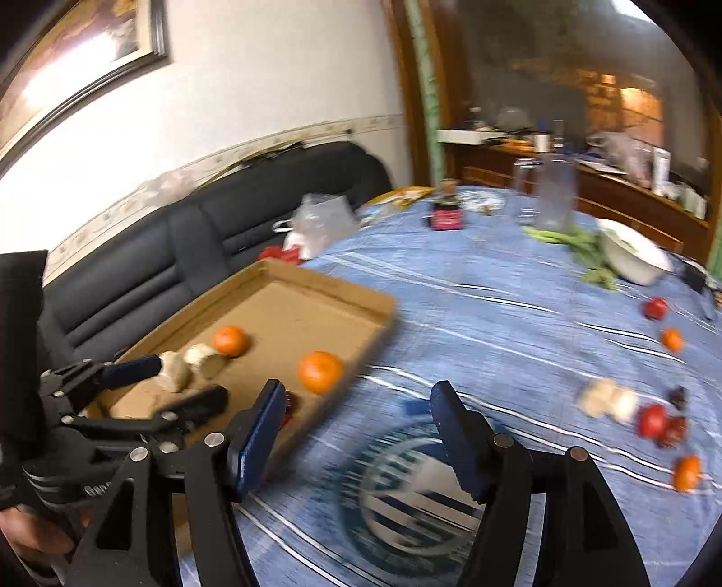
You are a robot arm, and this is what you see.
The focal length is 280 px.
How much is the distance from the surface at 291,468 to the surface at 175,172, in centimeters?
112.0
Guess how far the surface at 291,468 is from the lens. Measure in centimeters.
17.7
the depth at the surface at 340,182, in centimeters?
115.2
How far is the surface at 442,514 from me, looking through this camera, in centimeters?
13.6
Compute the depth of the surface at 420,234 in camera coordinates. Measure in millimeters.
411
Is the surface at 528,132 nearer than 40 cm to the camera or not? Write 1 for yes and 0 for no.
0
